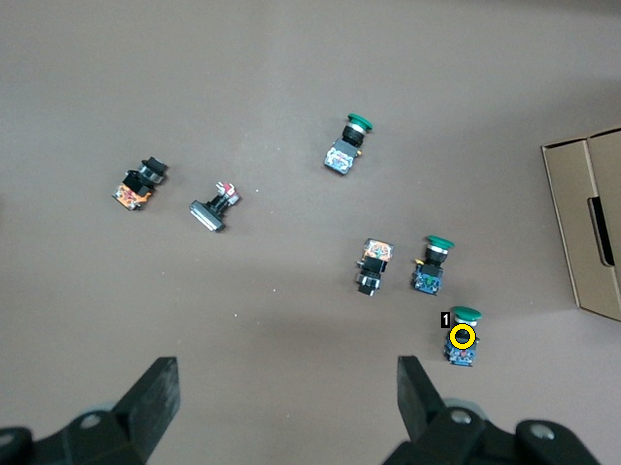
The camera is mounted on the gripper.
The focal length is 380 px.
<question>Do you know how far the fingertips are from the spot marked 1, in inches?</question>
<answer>16.9 in</answer>
